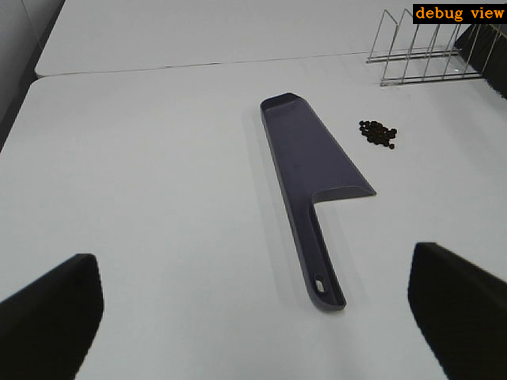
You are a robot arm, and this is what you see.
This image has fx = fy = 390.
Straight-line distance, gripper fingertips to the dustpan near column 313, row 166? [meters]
0.38

